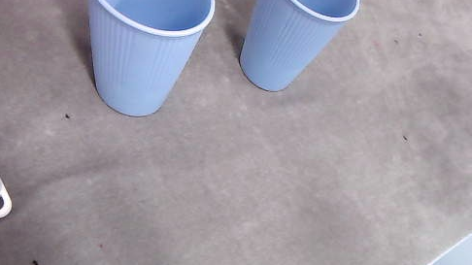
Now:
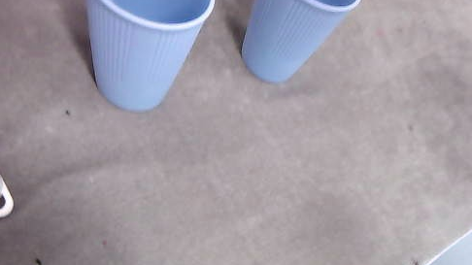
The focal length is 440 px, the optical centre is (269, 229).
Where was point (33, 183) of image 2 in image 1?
[32, 185]
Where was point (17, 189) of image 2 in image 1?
[16, 191]
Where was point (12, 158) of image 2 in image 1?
[11, 160]
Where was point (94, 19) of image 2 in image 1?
[96, 25]
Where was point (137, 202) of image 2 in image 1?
[134, 205]
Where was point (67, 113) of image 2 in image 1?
[67, 116]
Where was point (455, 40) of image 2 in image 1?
[449, 52]
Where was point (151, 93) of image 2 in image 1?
[151, 99]
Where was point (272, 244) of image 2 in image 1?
[267, 249]
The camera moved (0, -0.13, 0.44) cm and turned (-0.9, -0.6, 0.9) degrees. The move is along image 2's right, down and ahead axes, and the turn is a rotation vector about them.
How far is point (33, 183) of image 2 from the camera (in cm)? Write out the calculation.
Match in image 1: (32, 185)
Lens distortion: small
Without the rotation = (32, 185) rotated by (0.9, 0.6, -0.9) degrees = (37, 182)
Disparity in x = 37 - 33 = 4 px, too small to triangulate
Depth: about 31.0 cm
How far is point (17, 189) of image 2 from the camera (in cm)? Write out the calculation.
Match in image 1: (16, 191)
Lens distortion: small
Without the rotation = (16, 191) rotated by (0.9, 0.6, -0.9) degrees = (21, 188)
Disparity in x = 21 - 17 = 4 px, too small to triangulate
Depth: about 30.4 cm
